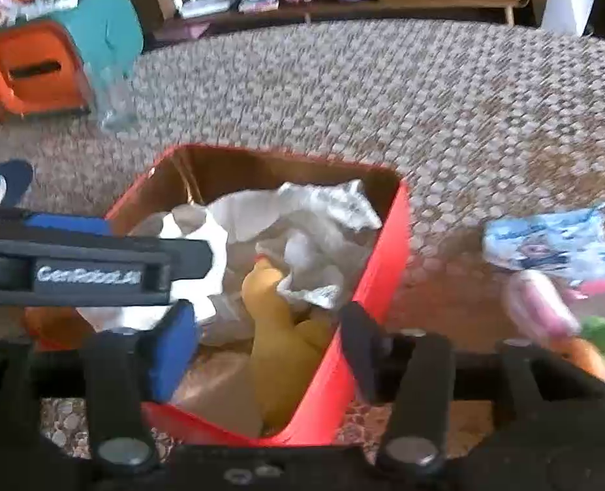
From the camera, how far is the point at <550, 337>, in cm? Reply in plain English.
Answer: The z-distance from the camera to the point at <550, 337> is 17.3 centimeters.
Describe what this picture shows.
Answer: A gripper labelled GenRobot.AI is over an open red box holding a yellow toy and crumpled pale wrapping, with a blue-and-white packet and colorful items to the right on a mosaic-patterned surface.
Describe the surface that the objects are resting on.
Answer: A mosaic-patterned surface with small pale and brown shapes
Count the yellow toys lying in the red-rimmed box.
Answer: One
